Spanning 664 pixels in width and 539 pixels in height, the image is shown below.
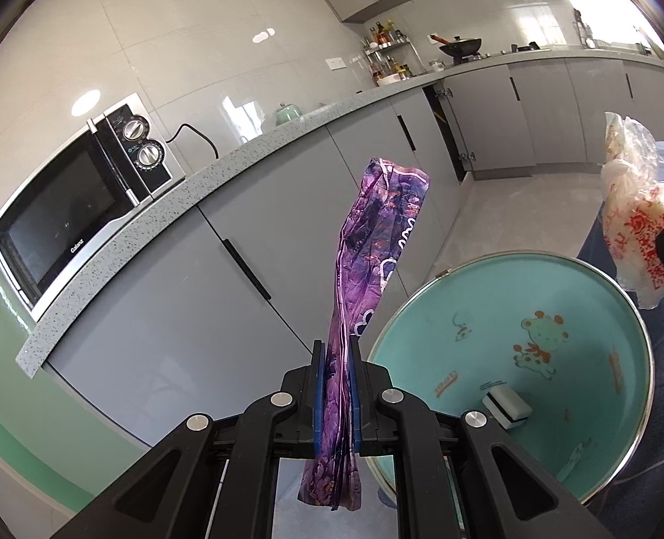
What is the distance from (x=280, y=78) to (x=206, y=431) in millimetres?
1570

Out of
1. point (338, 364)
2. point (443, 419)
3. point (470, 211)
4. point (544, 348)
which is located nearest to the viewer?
point (443, 419)

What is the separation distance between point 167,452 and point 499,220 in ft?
4.896

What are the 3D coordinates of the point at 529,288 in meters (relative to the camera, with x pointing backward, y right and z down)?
(-0.211, 0.189, 0.017)

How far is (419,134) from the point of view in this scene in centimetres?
100.2

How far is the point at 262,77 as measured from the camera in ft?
3.643

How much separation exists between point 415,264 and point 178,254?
2.639ft

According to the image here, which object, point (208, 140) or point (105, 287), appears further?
point (208, 140)

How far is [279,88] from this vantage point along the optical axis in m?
1.185

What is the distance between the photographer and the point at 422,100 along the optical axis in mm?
1041

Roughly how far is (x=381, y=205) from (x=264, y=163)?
17.13 inches

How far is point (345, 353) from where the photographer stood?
3.92 inches

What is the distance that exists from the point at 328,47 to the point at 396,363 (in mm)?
1976

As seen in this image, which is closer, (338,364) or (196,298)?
(338,364)

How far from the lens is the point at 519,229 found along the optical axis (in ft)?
3.526

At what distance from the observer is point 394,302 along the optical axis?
879mm

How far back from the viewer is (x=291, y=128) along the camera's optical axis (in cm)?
53.5

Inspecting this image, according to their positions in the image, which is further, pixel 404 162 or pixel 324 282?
pixel 404 162

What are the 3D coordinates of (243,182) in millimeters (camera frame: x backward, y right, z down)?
(-491, -172, -169)

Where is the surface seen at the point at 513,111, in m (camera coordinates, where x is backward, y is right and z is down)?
(-1.148, 1.074, -0.951)

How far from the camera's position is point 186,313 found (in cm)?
42.5

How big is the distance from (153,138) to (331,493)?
65.2cm

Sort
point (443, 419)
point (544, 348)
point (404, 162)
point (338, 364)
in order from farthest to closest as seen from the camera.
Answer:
point (404, 162)
point (544, 348)
point (338, 364)
point (443, 419)
